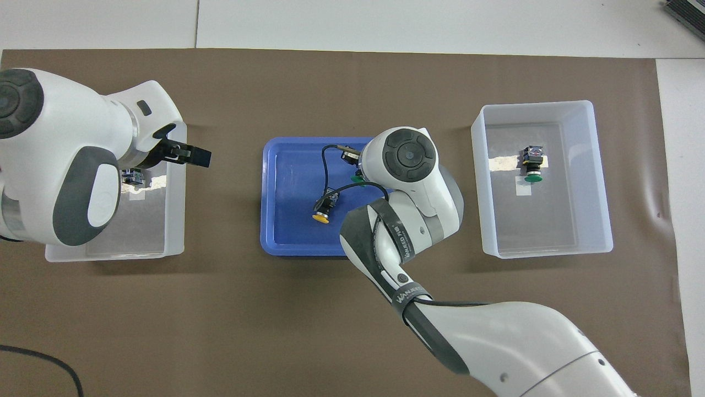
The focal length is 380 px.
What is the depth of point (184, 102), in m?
0.900
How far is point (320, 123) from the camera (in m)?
0.902
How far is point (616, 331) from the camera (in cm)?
84.8
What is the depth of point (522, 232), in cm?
87.1
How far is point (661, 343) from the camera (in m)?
0.847
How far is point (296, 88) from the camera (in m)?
0.922
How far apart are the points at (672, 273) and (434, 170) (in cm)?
74.9
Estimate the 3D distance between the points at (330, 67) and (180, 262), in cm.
57.8
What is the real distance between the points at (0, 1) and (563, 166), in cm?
145.6
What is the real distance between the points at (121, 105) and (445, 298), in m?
0.715
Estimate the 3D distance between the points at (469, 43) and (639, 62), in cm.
42.0
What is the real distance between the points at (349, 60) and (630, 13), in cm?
73.0
